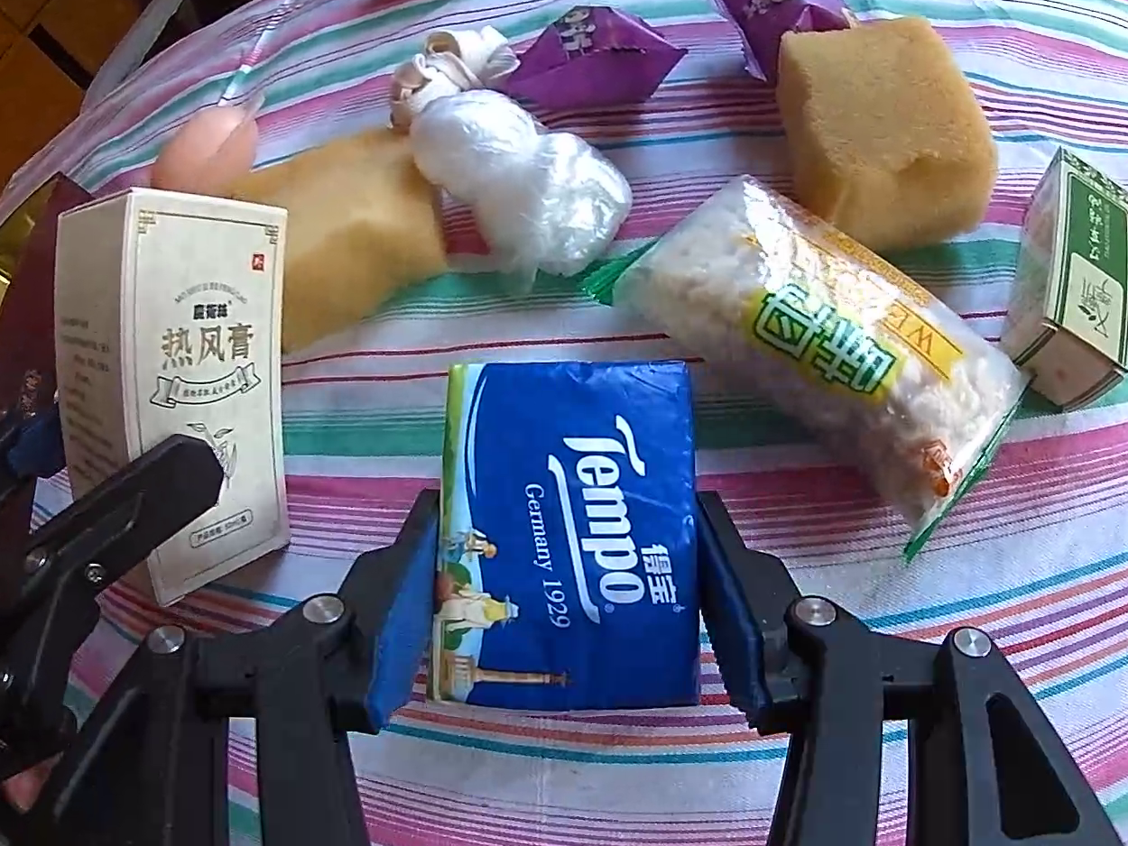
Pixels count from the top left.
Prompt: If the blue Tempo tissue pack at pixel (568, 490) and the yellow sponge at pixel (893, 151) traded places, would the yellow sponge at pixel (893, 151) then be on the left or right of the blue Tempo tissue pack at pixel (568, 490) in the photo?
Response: Left.

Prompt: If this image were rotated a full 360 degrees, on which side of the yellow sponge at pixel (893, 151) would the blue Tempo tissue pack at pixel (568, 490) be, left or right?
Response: Left.

